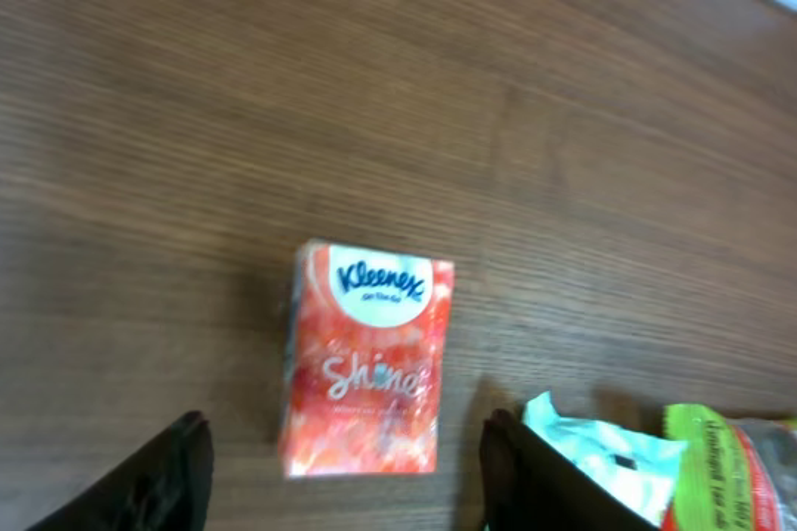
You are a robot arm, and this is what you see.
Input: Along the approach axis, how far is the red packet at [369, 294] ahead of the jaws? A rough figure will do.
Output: 6 cm
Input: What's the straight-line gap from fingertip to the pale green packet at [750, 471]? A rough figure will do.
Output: 21 cm
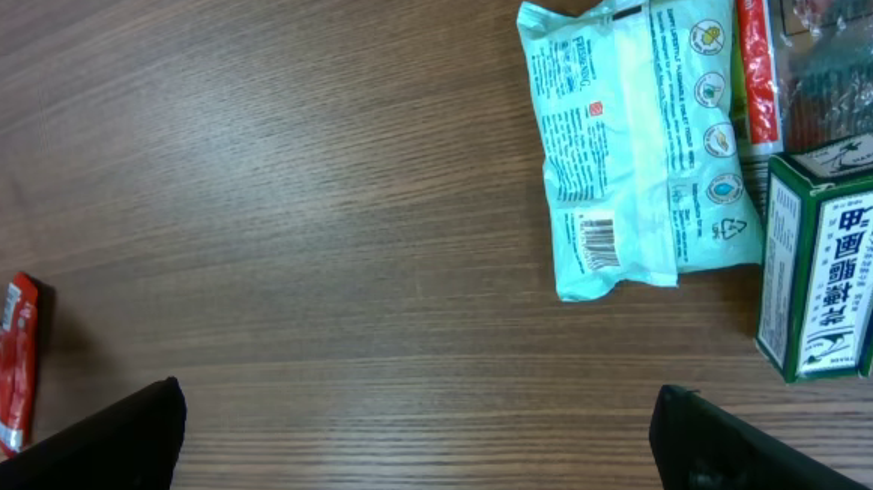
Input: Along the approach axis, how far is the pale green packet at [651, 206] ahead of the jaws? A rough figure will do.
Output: 11 cm
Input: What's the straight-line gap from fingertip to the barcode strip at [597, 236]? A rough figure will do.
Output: 14 cm
